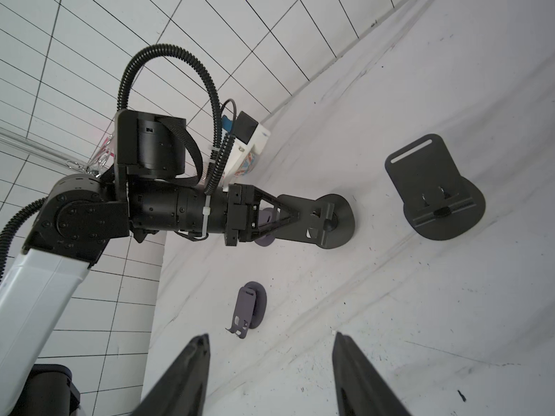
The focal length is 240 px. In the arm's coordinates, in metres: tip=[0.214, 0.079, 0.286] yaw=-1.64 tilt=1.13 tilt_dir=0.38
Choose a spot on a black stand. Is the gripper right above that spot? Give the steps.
Black stand: at (444, 202)
Spot straight below the gripper: (433, 350)
Error right in the image ≈ 0.059 m
Error up in the image ≈ 0.134 m
Image right, in the arm's axes = (cos(yaw), sin(yaw)) = (cos(-1.64), sin(-1.64)) = (-0.069, -0.998)
Image up, in the arm's axes = (-sin(yaw), cos(yaw)) = (0.998, -0.069)
Move = error right × image right + error up × image up = 0.059 × (-0.069, -0.998) + 0.134 × (0.998, -0.069) = (0.130, -0.068) m
Goal = tip + move = (0.214, 0.079) + (0.130, -0.068) = (0.344, 0.011) m
Distance to move = √(0.130² + (-0.068)²) = 0.147 m
Lined up (within 0.02 m)? 0.147 ≥ 0.02, so no
